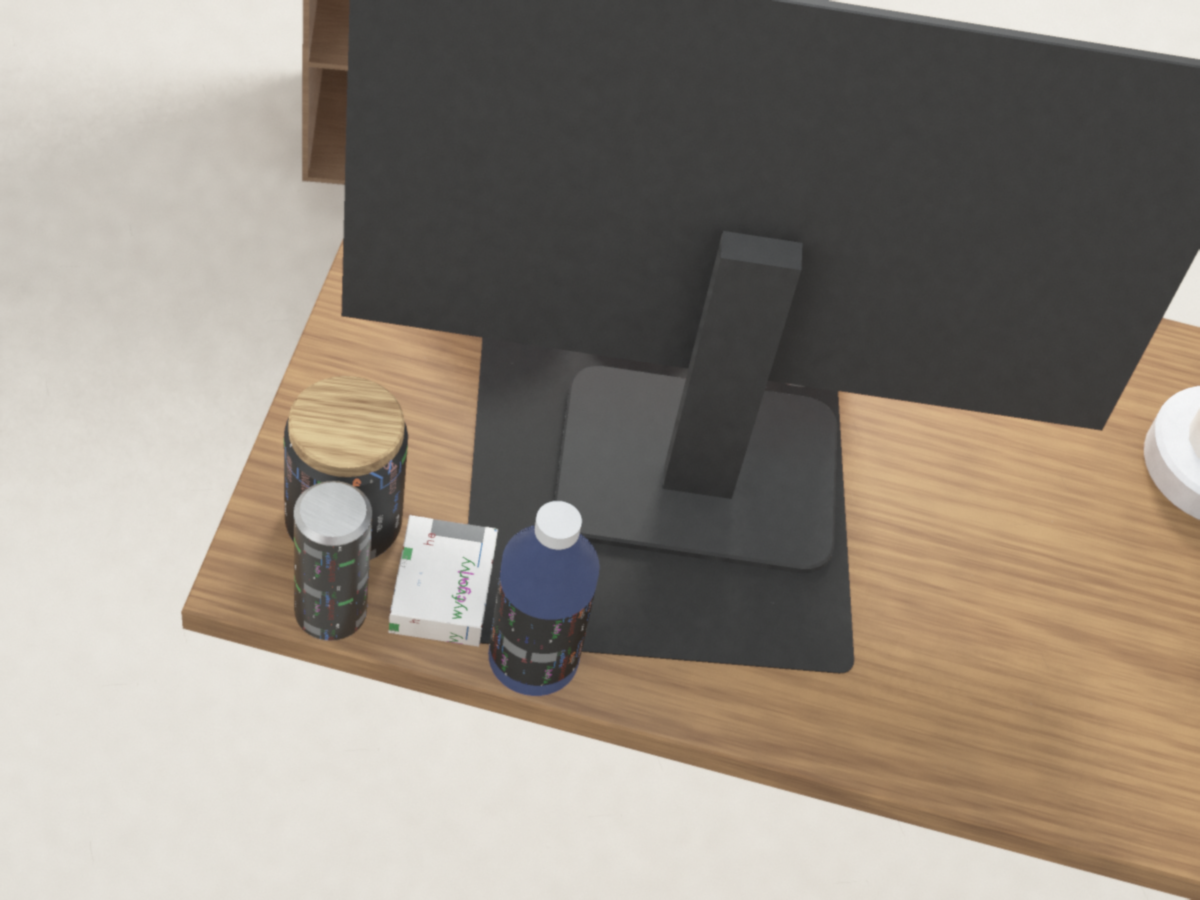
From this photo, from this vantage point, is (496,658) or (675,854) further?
(675,854)

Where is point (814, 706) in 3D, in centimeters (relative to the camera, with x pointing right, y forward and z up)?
(15.8, 147.0, -18.9)

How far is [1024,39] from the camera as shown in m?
1.203

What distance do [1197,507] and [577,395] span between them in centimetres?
50.7

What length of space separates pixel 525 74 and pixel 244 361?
135.5 cm

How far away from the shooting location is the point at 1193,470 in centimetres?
160.3

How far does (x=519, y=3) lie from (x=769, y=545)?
1.656 feet

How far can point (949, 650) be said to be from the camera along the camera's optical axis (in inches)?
59.60

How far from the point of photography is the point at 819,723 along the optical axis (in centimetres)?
146.2

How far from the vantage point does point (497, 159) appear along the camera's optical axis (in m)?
1.325

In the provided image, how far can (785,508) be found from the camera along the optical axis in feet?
5.118

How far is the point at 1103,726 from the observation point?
1.490m

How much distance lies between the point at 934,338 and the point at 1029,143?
19.8cm

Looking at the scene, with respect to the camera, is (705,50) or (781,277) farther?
(781,277)

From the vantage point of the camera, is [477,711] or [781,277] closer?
[781,277]

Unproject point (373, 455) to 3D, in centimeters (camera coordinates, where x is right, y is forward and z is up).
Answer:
(-15.9, 140.0, -0.4)

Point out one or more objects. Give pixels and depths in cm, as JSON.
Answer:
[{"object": "jar", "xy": [349, 450], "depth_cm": 140.0}, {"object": "box", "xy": [443, 581], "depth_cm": 146.1}]

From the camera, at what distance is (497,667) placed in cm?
144.0
